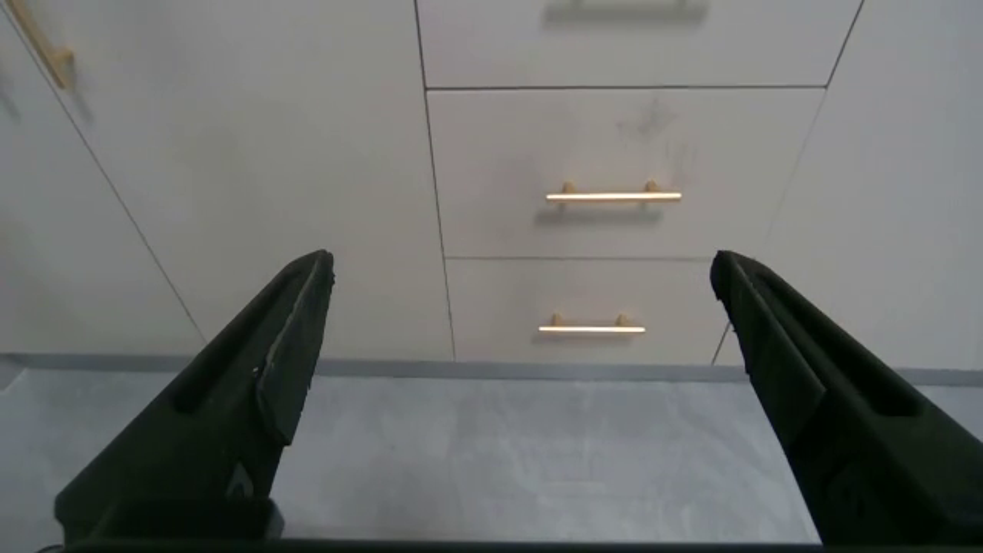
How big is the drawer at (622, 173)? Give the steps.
Physical size ≈ 41.9 cm
Endpoints: (436, 173), (791, 173)
Size in the image = 791 - 436 = 355 px
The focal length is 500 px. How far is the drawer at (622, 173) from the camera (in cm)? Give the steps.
Depth = focal length * physical size / size in the image = 500 * 41.9 / 355 = 59.0 cm
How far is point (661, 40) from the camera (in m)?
0.49
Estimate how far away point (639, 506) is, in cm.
72.1
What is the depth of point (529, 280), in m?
0.72
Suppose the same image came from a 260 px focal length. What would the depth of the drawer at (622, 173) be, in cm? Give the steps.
Depth = focal length * physical size / size in the image = 260 * 41.9 / 355 = 30.7 cm
